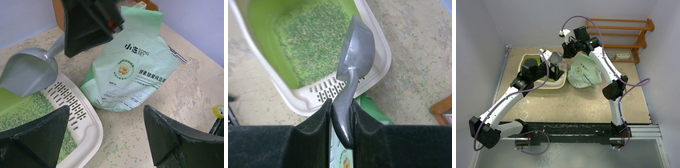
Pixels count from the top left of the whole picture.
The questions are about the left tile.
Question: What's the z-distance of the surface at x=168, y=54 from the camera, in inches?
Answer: 13 inches

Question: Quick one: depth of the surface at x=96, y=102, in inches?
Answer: 14 inches

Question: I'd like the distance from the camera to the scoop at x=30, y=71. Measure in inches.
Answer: 10 inches

